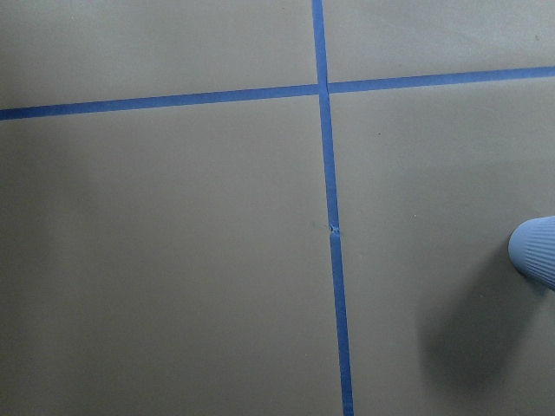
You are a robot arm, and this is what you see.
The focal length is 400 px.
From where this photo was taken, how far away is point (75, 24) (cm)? 38.0
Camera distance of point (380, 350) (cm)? 38.0
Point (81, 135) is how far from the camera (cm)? 38.1
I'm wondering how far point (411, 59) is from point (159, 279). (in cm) 31.5
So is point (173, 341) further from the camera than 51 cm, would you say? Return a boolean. false
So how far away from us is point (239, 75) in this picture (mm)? 380
